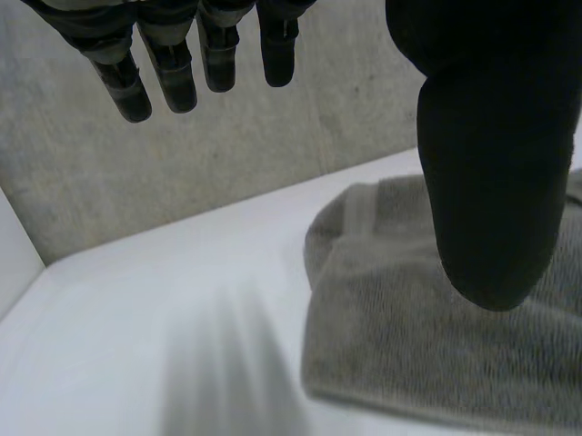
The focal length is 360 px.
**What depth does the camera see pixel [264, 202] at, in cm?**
Estimated at 68.5 cm.

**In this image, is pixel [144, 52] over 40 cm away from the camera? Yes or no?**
Yes

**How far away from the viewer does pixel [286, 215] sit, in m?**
Maybe 0.597 m.

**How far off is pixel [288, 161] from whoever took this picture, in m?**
Depth: 0.728 m.

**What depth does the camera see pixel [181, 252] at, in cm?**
Depth: 55.2 cm.

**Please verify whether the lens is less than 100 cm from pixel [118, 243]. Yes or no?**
Yes

